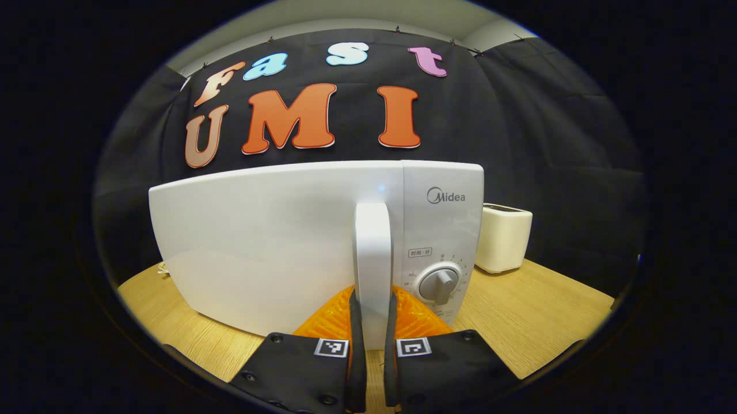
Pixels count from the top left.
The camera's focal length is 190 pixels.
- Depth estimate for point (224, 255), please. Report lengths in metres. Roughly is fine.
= 0.13
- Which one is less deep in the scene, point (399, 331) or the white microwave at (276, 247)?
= point (399, 331)
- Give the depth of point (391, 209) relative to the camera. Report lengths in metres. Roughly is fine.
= 0.13
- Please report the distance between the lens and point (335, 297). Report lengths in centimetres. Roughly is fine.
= 12
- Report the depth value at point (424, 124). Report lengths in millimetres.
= 619
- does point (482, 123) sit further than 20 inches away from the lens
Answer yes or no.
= yes
